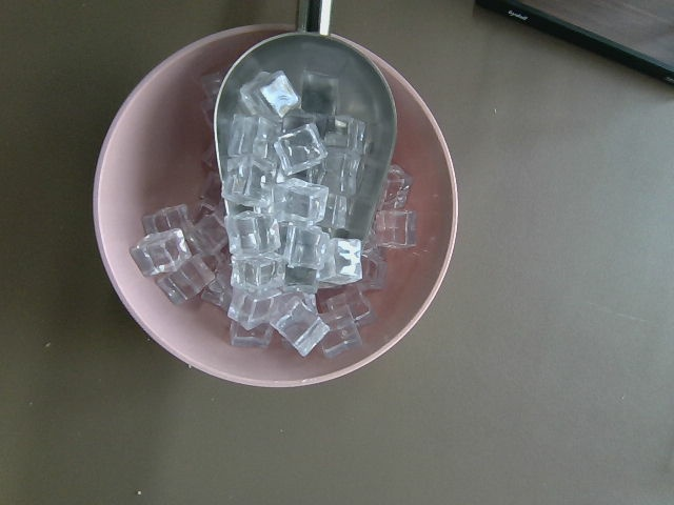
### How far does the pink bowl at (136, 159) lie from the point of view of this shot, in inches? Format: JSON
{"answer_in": 11.0}

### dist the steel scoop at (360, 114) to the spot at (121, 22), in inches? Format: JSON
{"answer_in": 7.8}

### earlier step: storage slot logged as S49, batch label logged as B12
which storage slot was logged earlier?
slot S49

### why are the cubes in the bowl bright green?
they aren't green, the cubes are clear and colourless.

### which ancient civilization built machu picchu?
the inca built machu picchu in the 15th century.

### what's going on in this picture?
a metal scoop rests in a round pink bowl of clear, ice-like cubes on a dull brownish-grey surface, with part of a dark-edged object in the top right corner.

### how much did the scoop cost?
can't tell from the photo

